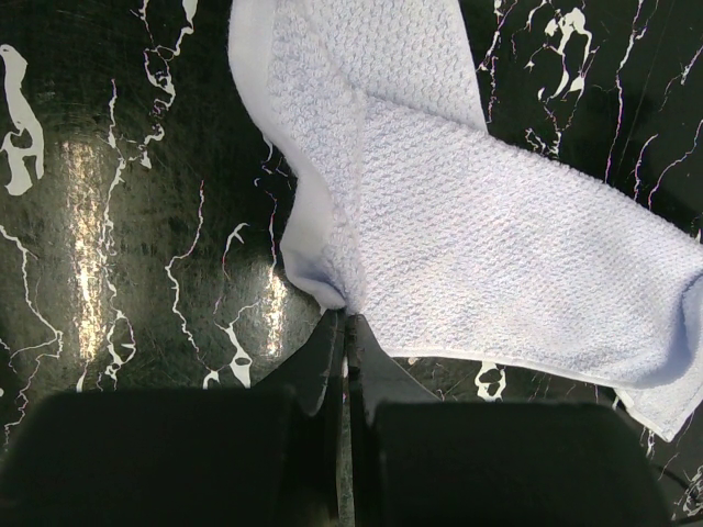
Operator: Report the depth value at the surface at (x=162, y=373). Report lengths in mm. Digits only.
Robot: 203
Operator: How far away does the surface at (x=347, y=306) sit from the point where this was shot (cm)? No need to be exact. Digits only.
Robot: 17
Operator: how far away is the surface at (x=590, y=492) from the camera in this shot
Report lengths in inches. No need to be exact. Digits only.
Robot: 1
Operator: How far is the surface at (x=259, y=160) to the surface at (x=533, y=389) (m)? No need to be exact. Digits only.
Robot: 0.24
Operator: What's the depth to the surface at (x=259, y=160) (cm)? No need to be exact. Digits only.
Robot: 19
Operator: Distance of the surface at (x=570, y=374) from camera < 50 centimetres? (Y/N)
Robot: Y
